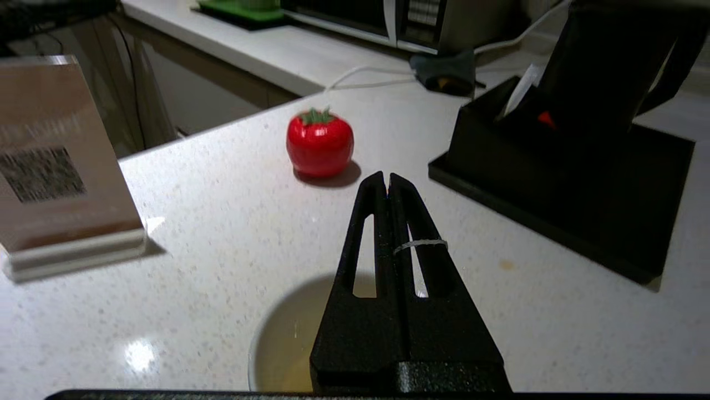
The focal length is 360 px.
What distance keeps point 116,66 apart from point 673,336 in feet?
5.310

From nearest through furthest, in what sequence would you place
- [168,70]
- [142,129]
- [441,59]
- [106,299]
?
[106,299]
[441,59]
[168,70]
[142,129]

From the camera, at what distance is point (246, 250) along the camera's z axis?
12.98 inches

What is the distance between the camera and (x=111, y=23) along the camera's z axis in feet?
3.955

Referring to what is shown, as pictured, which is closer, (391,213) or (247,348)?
(391,213)

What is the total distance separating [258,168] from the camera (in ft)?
1.421

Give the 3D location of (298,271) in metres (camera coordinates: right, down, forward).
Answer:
(-0.051, 0.059, 0.316)

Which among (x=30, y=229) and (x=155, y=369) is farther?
(x=30, y=229)

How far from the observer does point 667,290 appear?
1.058 feet

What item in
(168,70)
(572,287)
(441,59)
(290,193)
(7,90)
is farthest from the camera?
(168,70)

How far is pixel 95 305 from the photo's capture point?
27.5cm

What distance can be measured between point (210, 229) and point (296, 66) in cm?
46.8

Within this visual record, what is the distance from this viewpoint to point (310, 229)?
1.173 feet

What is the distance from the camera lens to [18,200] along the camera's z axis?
0.899 feet

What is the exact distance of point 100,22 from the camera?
1.190 metres

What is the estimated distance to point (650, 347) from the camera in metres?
0.277

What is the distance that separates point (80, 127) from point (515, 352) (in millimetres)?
362

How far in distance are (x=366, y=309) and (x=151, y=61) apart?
4.539ft

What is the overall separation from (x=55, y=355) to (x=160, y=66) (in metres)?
1.139

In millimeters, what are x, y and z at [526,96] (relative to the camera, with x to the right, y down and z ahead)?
(220, -138, 462)

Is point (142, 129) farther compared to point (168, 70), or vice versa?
point (142, 129)

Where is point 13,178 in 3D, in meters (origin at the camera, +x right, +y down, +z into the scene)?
(-0.254, -0.019, 0.263)

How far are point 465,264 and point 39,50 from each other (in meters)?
1.321
